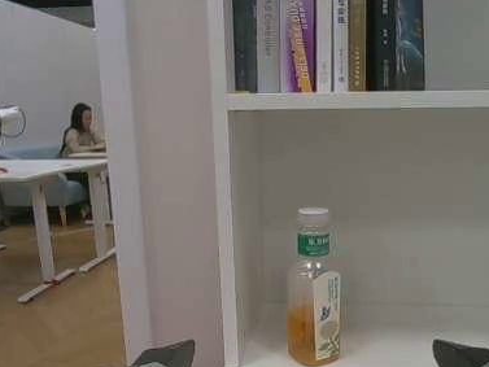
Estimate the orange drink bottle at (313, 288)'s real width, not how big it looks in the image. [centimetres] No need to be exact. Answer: About 7 centimetres
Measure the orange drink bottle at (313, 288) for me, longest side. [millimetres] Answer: About 205 millimetres
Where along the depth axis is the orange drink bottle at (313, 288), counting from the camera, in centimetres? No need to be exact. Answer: About 64 centimetres
